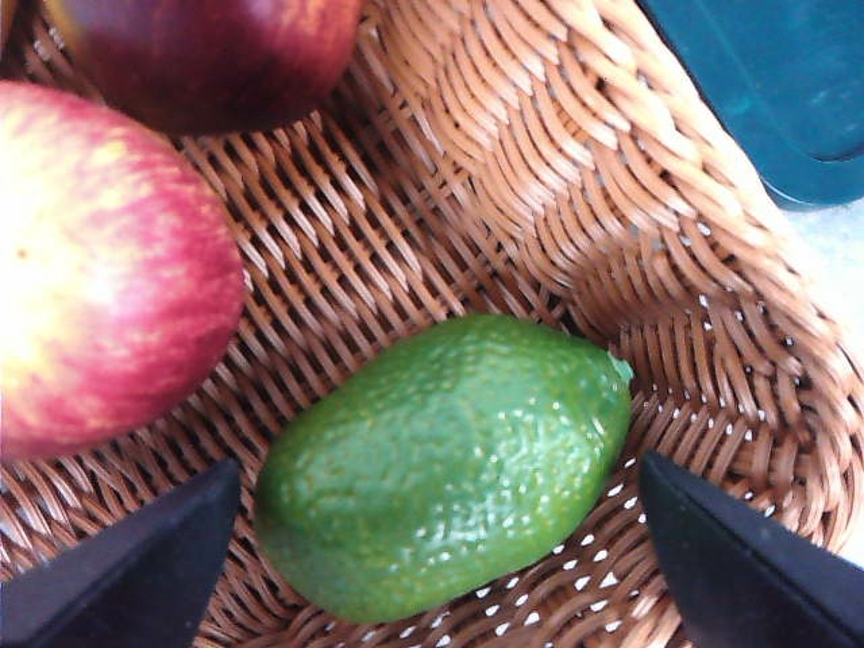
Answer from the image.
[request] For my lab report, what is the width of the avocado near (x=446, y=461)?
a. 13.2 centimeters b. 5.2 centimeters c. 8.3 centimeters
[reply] b. 5.2 centimeters
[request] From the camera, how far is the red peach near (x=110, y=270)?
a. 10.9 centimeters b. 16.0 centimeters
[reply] a. 10.9 centimeters
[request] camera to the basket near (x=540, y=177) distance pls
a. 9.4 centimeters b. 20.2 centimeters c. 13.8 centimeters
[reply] c. 13.8 centimeters
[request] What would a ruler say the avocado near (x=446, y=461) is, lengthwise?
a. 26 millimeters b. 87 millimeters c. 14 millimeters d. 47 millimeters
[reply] b. 87 millimeters
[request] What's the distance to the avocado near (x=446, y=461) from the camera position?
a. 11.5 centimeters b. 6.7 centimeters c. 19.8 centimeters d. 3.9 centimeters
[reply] a. 11.5 centimeters
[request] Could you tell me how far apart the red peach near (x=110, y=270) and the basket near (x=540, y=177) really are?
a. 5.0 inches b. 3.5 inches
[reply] b. 3.5 inches
